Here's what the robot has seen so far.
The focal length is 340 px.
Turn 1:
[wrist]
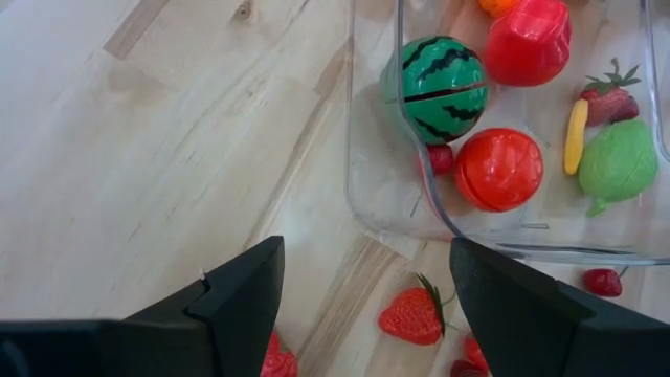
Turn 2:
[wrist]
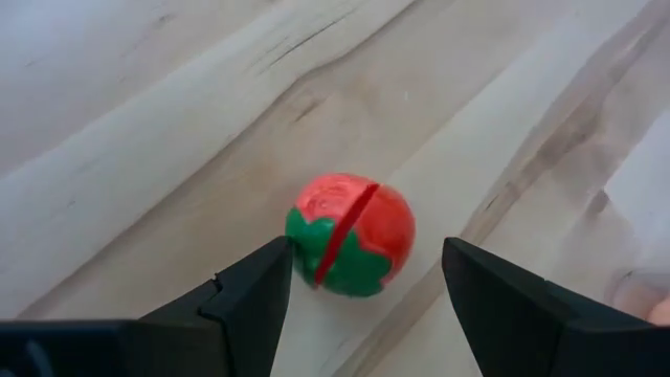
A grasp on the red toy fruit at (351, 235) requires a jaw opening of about 4.3 cm.
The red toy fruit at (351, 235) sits 10.5 cm from the camera.
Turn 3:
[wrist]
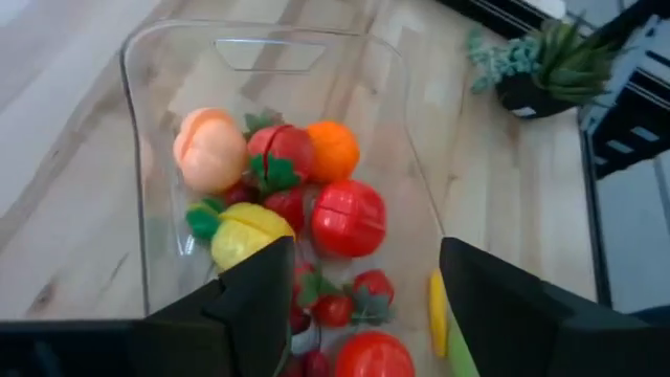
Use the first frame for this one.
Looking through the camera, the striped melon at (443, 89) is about 18.2 cm away.
